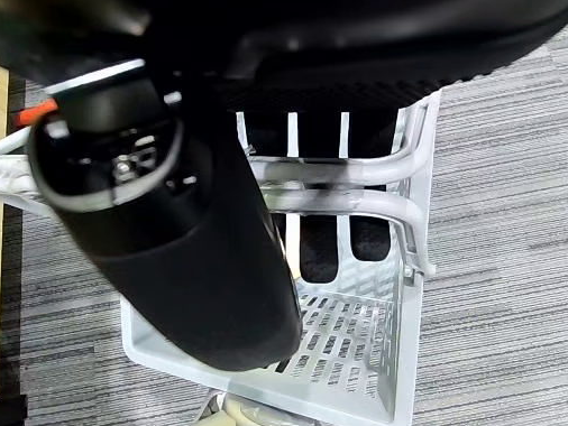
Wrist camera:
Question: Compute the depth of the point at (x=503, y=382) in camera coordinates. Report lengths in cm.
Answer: About 51.5 centimeters

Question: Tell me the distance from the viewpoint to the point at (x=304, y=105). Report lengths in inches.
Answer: About 2.9 inches

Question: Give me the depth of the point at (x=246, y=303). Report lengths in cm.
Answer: About 7.2 centimeters

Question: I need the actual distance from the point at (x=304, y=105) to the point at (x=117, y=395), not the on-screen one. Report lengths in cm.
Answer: About 67.3 centimeters

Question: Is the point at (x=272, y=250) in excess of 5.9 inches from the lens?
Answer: Nope

